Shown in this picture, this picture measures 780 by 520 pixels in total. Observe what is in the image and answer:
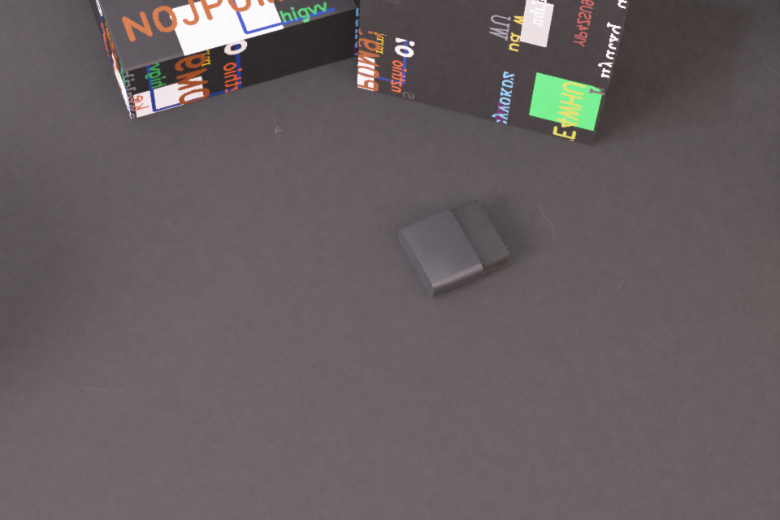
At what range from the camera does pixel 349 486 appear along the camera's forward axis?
22.98 inches

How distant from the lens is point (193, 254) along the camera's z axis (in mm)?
623

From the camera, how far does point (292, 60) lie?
2.142ft

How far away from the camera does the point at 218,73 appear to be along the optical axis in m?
0.64

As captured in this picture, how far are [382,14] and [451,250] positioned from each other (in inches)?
3.25

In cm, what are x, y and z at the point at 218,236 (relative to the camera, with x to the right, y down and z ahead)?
(-5.8, -0.8, 62.7)

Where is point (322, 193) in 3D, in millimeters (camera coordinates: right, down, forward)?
(-23, -23, 637)

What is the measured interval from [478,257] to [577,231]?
0.130 feet

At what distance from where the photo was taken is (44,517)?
1.887 feet

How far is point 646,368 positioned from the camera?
0.61 metres

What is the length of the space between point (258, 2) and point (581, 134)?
0.12m

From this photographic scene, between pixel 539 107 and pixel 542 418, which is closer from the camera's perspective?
pixel 542 418

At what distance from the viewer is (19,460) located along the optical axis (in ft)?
1.92

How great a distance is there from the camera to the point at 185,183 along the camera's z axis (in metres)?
0.64

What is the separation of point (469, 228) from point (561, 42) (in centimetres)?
7.0

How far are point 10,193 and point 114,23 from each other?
0.225ft

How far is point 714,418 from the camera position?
23.61 inches

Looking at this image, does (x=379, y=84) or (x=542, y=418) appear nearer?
(x=542, y=418)

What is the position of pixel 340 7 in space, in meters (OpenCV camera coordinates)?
(-0.017, -0.087, 0.639)

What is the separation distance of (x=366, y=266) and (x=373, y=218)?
0.02 m
